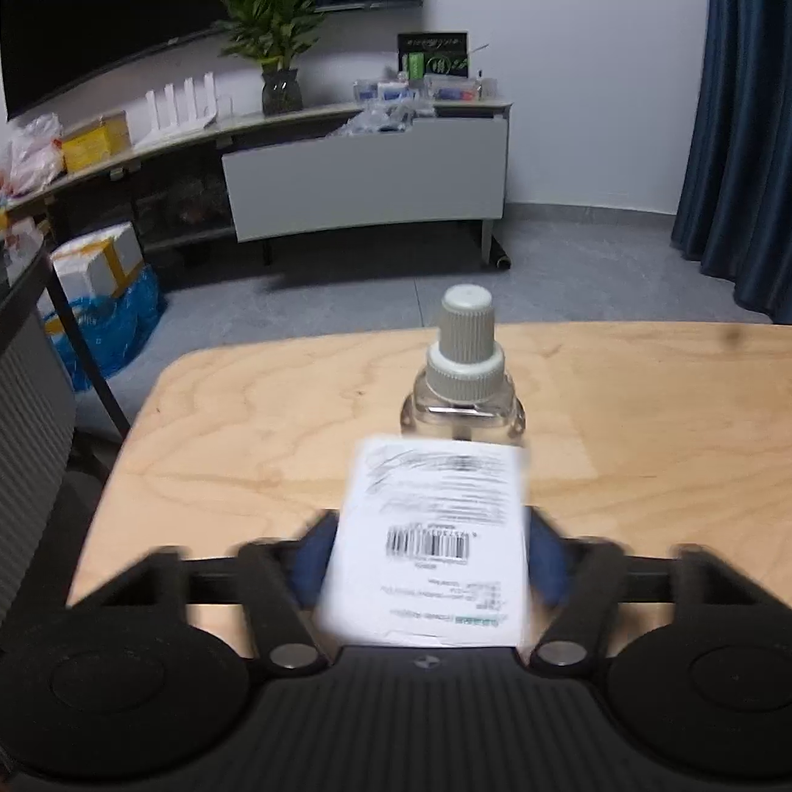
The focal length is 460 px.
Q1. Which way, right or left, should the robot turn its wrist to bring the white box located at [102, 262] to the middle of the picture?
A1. left

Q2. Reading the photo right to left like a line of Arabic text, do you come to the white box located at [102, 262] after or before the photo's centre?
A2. after

